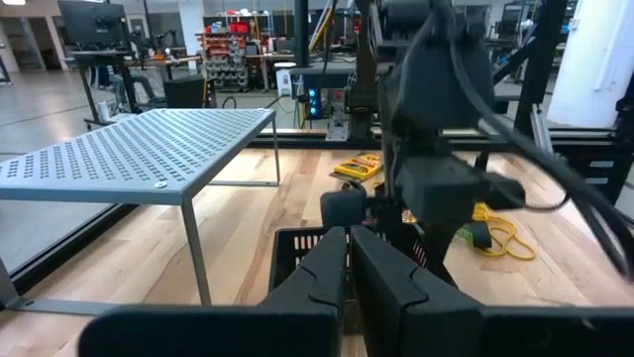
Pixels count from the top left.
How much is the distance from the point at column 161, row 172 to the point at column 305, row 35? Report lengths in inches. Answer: Roughly 36.7 in
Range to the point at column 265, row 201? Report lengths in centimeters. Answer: Roughly 52.6 cm
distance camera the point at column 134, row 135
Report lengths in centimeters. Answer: Roughly 40.1 cm
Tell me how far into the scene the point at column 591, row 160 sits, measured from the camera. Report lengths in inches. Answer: Roughly 27.6 in
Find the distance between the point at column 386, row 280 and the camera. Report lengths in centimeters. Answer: Roughly 7.0 cm
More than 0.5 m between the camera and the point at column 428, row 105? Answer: No
